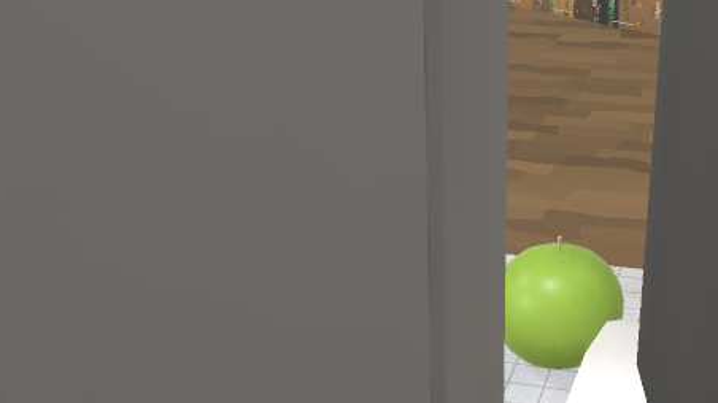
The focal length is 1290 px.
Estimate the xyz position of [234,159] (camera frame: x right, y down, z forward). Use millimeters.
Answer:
(-30, -10, 309)

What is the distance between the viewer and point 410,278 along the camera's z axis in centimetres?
31.4

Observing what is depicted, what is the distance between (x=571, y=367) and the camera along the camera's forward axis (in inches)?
30.69

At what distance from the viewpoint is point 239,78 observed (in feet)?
0.983

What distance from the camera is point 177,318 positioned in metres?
0.330

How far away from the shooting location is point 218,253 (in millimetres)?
320

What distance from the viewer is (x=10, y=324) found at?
13.40 inches

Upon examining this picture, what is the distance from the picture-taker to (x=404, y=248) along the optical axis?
0.310m

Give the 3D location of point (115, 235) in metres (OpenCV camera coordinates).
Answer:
(-0.061, 0.009, 0.323)

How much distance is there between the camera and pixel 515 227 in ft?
8.229

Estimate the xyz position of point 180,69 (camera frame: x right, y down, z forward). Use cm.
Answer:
(-4.1, -3.1, 30.1)

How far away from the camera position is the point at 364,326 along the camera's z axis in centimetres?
32.1
